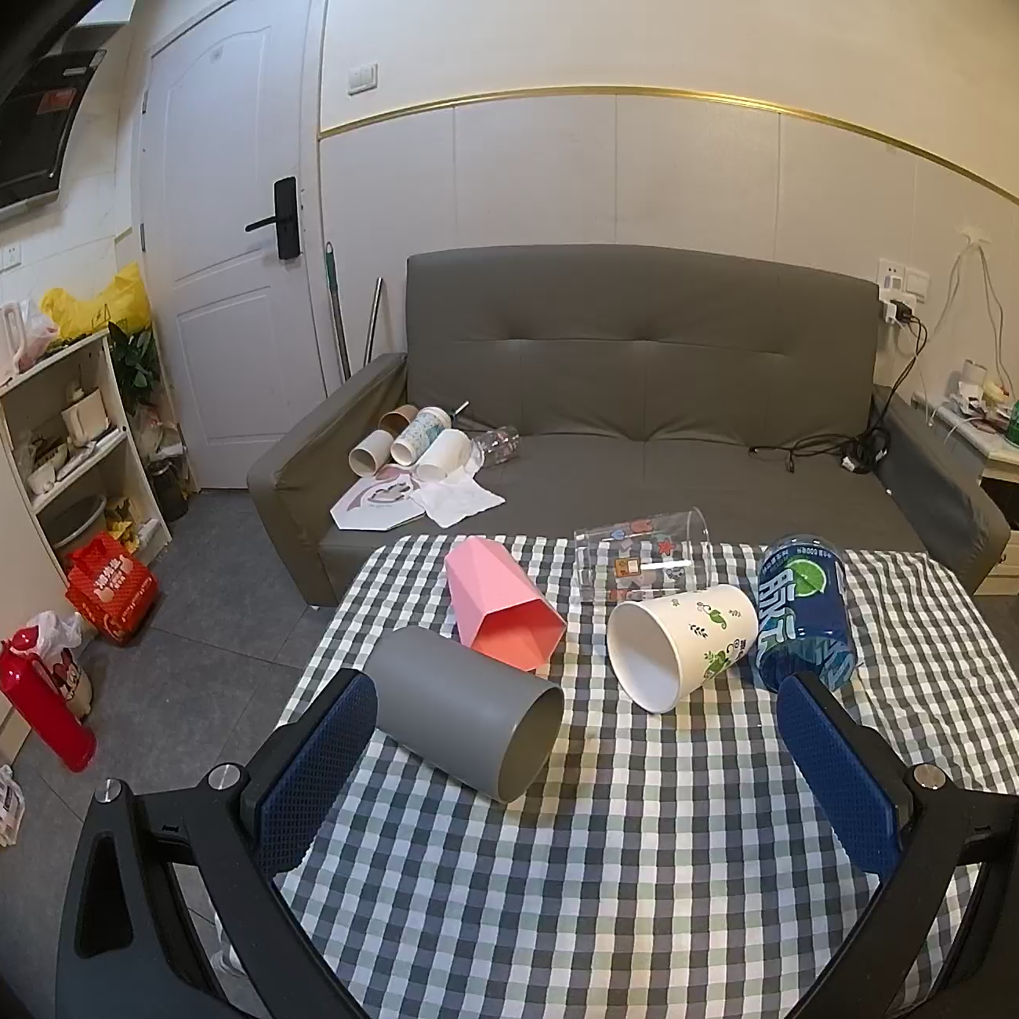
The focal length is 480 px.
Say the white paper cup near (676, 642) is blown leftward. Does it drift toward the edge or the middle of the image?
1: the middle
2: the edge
1: the middle
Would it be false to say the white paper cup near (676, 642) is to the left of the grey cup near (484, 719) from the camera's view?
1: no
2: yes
2: yes
